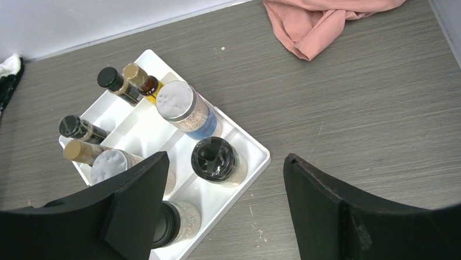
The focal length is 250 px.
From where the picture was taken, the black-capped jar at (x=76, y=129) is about 42.7 cm away.
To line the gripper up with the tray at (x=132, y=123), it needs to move 19.5 cm to the left.
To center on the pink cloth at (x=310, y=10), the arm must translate right.
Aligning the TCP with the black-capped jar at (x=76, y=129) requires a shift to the left.
